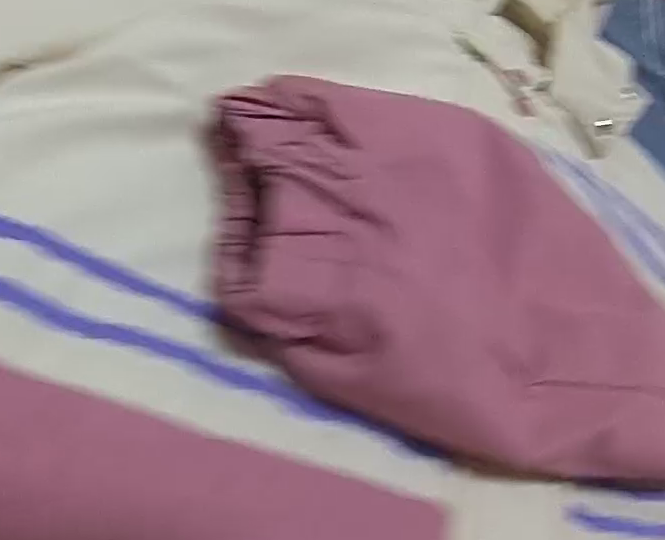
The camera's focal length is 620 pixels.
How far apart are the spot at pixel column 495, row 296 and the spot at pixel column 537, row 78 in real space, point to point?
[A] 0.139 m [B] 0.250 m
B
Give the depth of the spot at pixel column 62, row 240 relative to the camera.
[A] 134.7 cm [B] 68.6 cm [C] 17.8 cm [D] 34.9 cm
C
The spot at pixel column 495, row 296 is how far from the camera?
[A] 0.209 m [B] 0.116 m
A
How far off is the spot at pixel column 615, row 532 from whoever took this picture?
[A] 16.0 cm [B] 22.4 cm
B
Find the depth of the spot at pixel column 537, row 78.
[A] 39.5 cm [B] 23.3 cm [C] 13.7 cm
A
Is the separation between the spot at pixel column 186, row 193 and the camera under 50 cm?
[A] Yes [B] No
A
